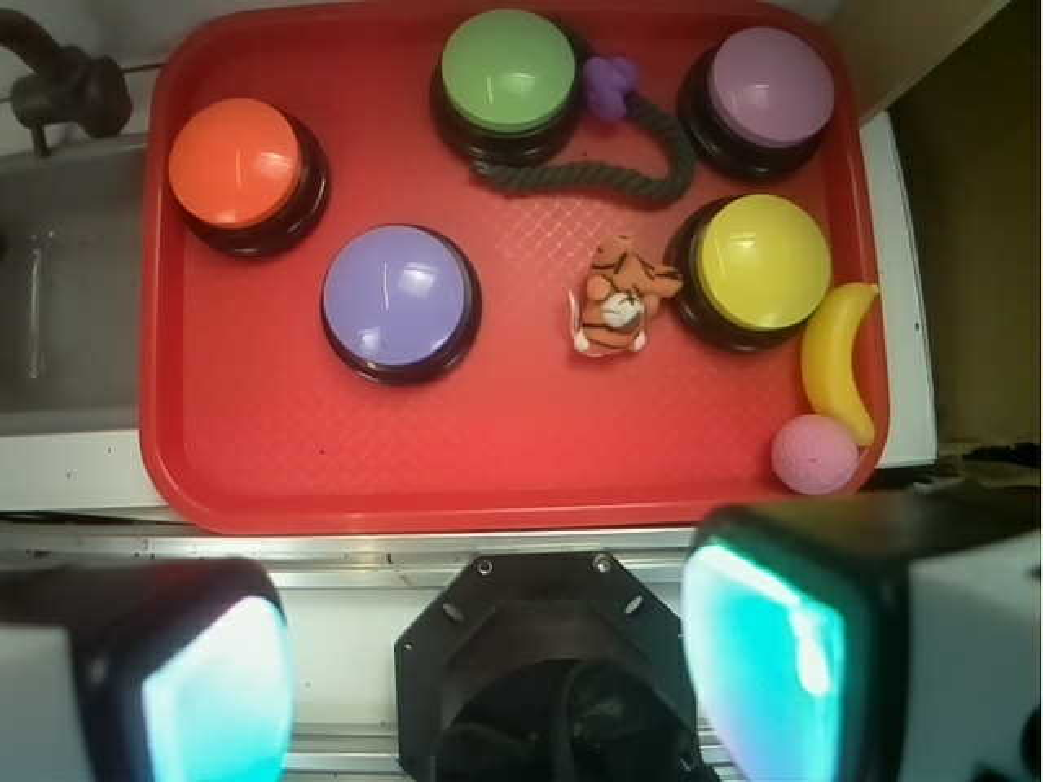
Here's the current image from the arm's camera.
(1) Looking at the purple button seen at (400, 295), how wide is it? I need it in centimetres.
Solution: Looks like 7.9 centimetres.
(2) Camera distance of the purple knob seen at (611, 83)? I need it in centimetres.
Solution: 28.3 centimetres from the camera.
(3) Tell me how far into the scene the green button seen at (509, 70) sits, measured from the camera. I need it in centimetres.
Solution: The depth is 27.3 centimetres.
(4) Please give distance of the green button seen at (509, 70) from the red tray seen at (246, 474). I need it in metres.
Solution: 0.254 metres
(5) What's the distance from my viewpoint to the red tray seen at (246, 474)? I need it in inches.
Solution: Around 11.2 inches.
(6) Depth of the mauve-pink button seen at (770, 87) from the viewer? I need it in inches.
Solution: I'd say 10.9 inches.
